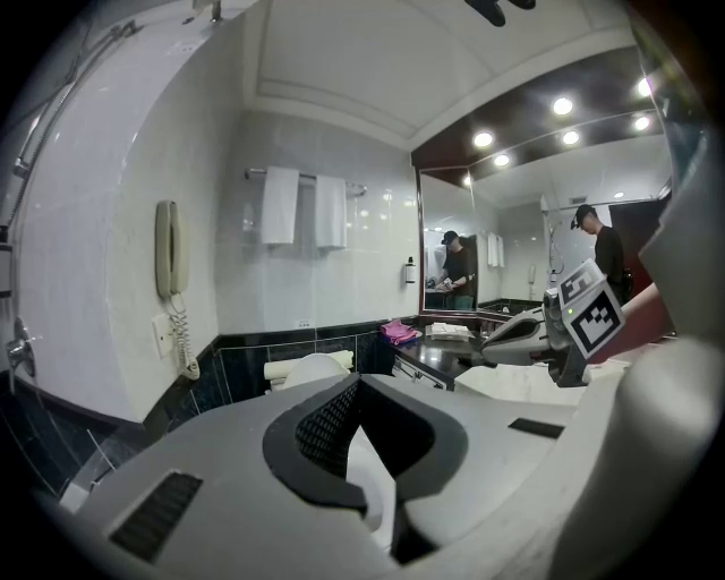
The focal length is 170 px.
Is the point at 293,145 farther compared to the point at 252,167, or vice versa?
the point at 293,145

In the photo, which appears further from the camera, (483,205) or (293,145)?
(483,205)

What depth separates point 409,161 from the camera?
1073mm

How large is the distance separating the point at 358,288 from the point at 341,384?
2.773 feet

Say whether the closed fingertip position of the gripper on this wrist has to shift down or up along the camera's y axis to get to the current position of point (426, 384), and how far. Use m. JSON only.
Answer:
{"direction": "down", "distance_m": 0.356}

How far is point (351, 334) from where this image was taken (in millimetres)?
931

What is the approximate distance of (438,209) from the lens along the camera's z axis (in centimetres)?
115.2

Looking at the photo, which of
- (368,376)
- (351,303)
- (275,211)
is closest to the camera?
(368,376)

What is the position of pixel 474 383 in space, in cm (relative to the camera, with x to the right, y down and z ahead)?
(38.3, 32.4, 47.7)

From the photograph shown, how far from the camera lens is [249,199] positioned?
65.8 centimetres

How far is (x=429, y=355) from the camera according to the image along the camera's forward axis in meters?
0.736

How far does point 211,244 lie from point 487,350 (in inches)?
36.48

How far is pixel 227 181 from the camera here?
599mm

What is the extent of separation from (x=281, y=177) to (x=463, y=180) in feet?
3.901

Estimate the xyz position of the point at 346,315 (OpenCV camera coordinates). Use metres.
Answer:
(-0.082, 0.146, 0.909)

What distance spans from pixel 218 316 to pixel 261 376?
35.4 cm

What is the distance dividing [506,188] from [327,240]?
1408 millimetres

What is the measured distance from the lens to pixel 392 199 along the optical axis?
101.0 centimetres

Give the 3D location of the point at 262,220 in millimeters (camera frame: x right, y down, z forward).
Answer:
(-414, -285, 631)

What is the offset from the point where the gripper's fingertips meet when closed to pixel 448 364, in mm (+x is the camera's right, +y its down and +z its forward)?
(354, 264, 526)

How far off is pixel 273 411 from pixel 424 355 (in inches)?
31.56

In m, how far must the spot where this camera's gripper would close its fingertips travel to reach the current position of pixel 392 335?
0.845

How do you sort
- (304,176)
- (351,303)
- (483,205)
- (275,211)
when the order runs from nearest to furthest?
1. (275,211)
2. (304,176)
3. (351,303)
4. (483,205)

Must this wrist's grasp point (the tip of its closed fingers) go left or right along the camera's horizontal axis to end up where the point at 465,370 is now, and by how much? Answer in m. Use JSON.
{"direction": "right", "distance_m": 0.392}

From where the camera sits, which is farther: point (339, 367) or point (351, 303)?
point (351, 303)

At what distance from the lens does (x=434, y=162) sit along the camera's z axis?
1018 mm

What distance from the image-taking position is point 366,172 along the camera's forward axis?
917mm
